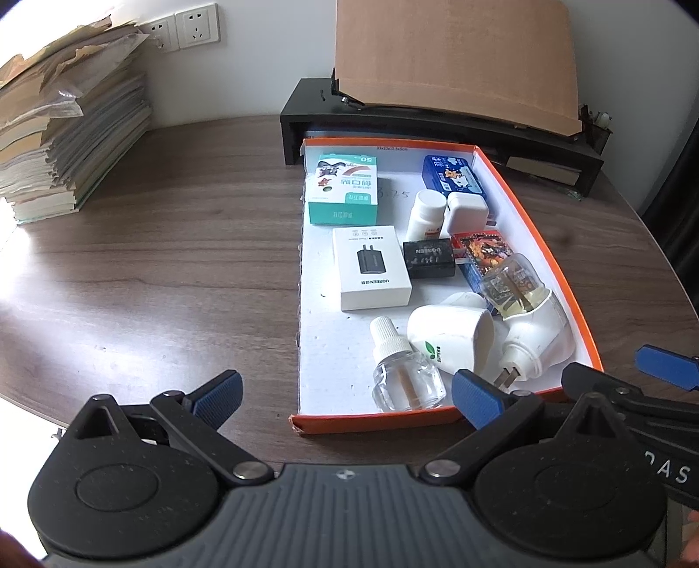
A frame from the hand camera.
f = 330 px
<question>If I'm facing the camera, should I look to my right or left of the orange-rimmed box lid to find the white bottle at [426, 212]? Format: JSON</question>
<answer>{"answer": "right"}</answer>
<question>Sharing only one half of the picture, right or left, which half would mostly leave out the orange-rimmed box lid? Format: JSON</question>
<answer>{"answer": "left"}</answer>
